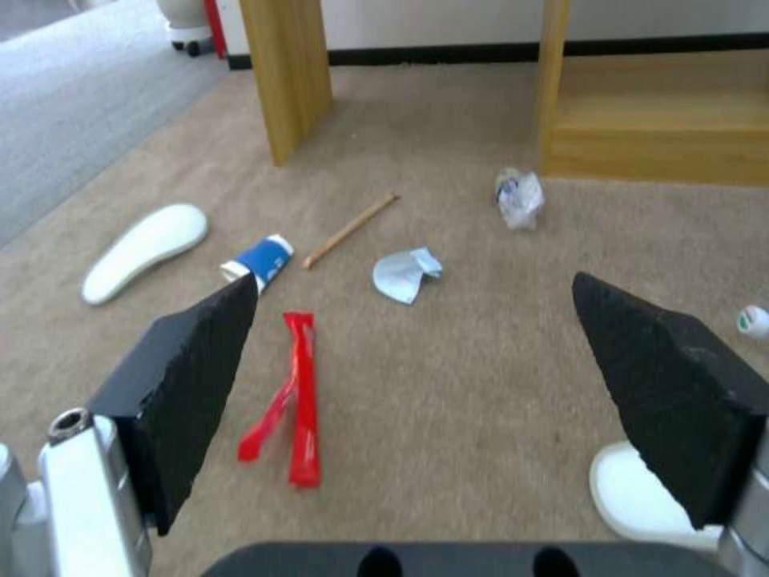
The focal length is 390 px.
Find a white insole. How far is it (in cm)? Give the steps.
Position in the image: (169, 231)
Opposite edges: (127, 231), (149, 266)
Span in the image = sqrt((149 - 127)^2 + (266 - 231)^2) = 41 px
Physical span: about 8.8 cm
Distance from the camera = focal length * physical span / span in the image = 390 * 8.8 / 41 = 83.7 cm
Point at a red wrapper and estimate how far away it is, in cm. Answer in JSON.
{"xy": [305, 462], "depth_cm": 47.9}
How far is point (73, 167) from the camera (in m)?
1.19
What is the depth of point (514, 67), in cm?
130.6
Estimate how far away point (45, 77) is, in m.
1.90
